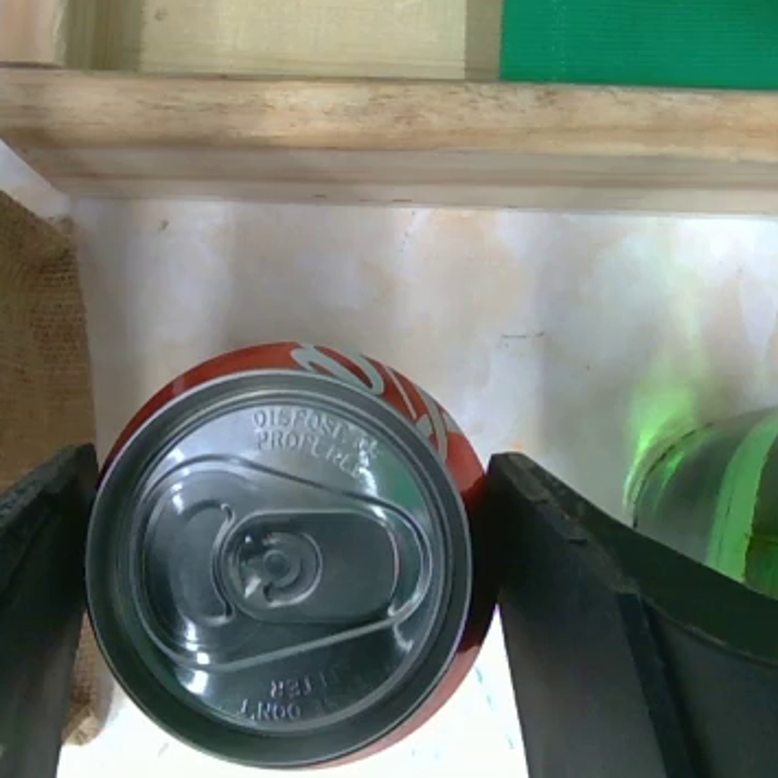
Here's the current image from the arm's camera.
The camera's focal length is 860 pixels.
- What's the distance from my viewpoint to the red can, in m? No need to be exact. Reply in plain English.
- Looks like 0.12 metres.
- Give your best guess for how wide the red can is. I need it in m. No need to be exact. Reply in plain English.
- About 0.06 metres, judging by the image.
